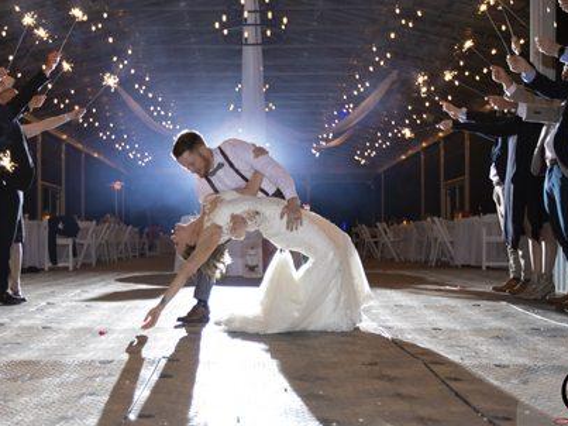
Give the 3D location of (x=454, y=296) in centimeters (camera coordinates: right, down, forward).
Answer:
(132, 65, 647)

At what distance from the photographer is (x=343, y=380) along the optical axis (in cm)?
265

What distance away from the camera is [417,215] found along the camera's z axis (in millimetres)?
26046

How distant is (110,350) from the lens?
3301mm

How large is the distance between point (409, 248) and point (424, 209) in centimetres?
718

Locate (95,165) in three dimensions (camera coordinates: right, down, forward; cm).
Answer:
(-617, -154, 2658)

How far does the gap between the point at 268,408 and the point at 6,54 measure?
12.9m

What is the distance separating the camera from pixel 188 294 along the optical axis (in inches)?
267

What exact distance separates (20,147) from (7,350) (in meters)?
2.64

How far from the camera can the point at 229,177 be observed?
172 inches

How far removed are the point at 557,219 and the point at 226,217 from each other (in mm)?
2974

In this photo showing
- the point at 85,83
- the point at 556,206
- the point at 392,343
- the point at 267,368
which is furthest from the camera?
the point at 85,83

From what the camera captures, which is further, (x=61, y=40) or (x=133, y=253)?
(x=133, y=253)

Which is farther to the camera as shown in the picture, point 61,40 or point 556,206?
point 61,40

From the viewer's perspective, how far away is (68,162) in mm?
22877

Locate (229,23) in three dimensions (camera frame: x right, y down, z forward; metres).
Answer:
(-1.10, -3.78, 16.37)

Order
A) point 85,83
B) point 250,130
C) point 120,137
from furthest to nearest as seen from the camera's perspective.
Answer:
point 120,137 → point 85,83 → point 250,130

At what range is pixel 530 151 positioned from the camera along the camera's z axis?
21.3ft

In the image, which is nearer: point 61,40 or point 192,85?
point 61,40

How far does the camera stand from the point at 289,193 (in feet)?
13.7

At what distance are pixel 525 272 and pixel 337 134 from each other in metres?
19.1

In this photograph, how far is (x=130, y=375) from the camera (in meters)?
2.68

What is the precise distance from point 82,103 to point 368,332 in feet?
54.0
